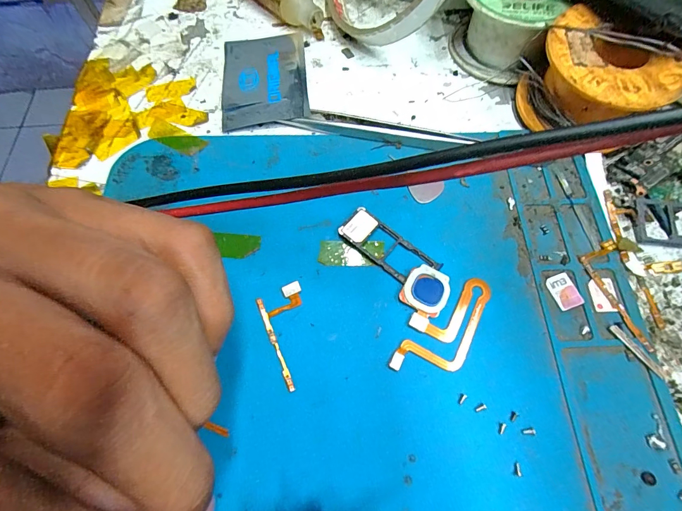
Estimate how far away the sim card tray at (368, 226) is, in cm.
13.4
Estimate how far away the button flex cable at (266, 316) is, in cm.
12.2
